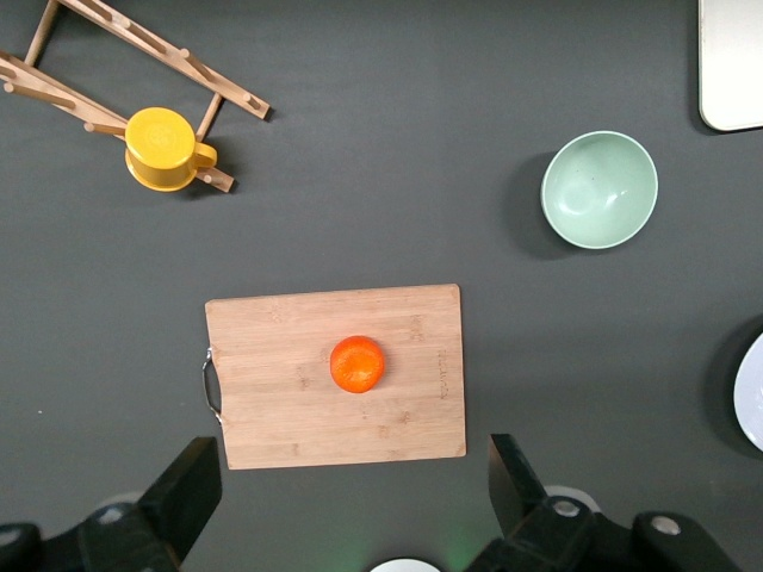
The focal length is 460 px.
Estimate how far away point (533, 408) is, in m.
0.63
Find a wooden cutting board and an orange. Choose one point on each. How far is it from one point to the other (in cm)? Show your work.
Wooden cutting board: at (287, 416), depth ≈ 62.9 cm
Orange: at (355, 356), depth ≈ 55.7 cm
Difference in the image plane ≈ 13.4 cm
Depth difference = 62.9 - 55.7 = 7.2 cm
Distance = √(difference in the image plane² + depth difference²) = √(13.4² + 7.2²) = 15.2 cm
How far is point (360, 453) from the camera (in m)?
0.64
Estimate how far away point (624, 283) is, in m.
0.60
